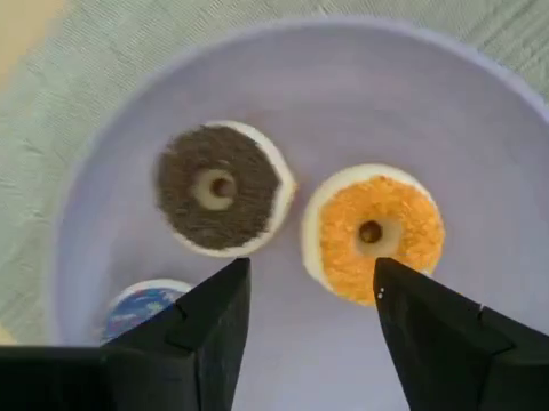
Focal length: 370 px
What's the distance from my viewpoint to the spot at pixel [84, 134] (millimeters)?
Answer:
148 mm
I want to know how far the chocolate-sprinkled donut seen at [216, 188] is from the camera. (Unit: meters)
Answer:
0.127 m
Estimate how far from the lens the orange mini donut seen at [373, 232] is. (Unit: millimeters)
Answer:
129 mm
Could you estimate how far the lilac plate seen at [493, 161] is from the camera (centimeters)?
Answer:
12.8 cm
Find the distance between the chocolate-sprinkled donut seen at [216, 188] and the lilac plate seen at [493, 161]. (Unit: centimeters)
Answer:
9.6 cm
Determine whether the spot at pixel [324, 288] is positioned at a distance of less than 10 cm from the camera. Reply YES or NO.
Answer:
NO
